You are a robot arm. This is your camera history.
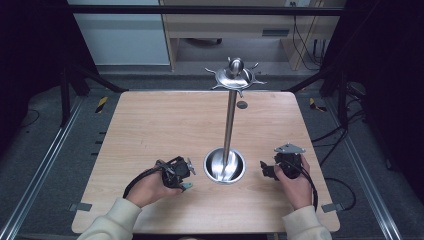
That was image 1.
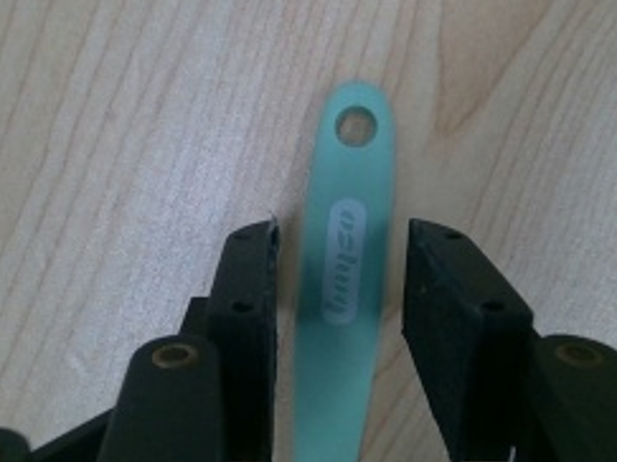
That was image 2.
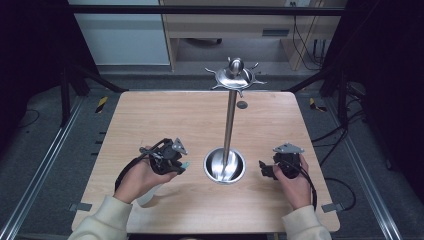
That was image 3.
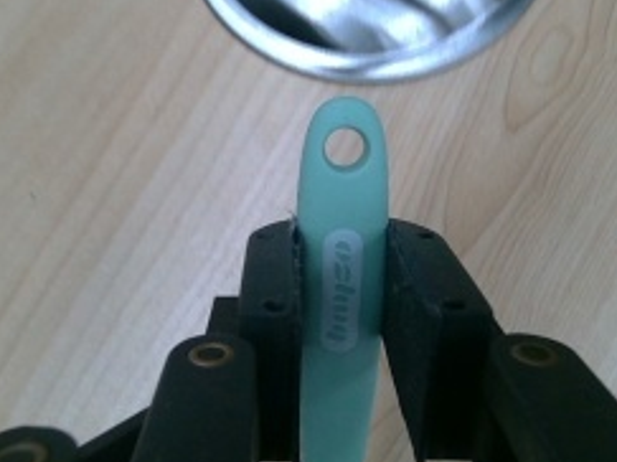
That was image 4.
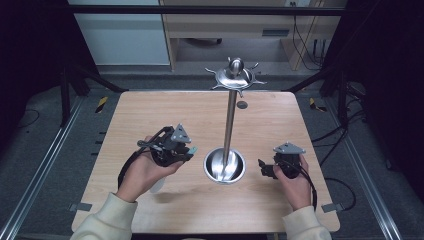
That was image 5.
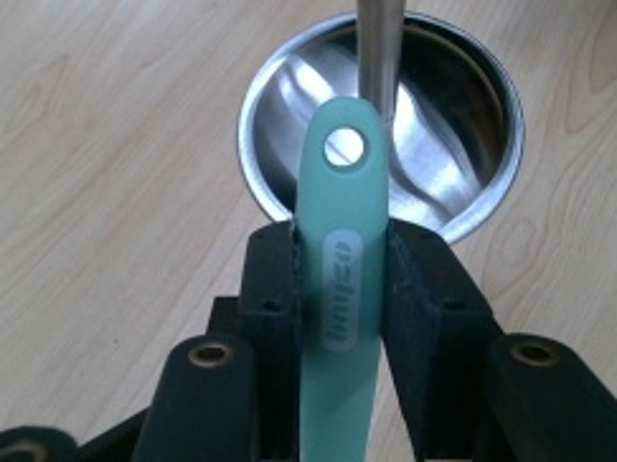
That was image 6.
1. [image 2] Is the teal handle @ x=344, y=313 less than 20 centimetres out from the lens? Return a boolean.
true
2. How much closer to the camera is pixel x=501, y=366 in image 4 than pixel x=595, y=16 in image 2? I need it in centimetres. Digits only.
4.1
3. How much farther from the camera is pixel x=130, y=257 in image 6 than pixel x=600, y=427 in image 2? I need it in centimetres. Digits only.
22.2
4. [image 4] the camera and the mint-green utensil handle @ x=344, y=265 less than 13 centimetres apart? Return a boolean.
true
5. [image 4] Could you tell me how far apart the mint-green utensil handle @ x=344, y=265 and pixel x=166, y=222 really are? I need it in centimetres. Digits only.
11.4
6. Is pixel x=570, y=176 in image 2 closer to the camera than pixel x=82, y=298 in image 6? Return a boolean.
true
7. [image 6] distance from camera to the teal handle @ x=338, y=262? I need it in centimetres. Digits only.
10.3
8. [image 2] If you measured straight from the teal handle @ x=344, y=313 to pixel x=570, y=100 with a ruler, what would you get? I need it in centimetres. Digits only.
6.3
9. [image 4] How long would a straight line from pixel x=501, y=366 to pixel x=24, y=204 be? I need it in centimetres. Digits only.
18.9
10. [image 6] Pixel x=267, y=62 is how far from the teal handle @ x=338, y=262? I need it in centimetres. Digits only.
23.2
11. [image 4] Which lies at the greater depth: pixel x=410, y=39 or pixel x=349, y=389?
pixel x=410, y=39
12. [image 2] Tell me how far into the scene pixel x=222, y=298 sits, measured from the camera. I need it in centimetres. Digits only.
7.4
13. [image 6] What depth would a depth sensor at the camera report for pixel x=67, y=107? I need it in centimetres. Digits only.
31.4
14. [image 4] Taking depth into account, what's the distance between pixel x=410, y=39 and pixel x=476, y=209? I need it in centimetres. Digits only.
6.8
